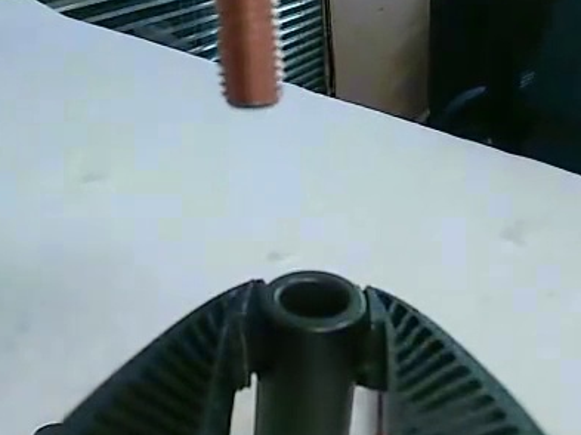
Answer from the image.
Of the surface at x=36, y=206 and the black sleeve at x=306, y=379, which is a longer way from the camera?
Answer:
the surface at x=36, y=206
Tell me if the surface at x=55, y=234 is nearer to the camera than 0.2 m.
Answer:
no
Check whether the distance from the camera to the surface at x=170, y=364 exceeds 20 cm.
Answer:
no
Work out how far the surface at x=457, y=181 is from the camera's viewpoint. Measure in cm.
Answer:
41.8 cm
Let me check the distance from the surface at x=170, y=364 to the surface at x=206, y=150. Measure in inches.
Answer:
13.5 in
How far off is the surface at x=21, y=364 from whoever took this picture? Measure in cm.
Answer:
28.6 cm
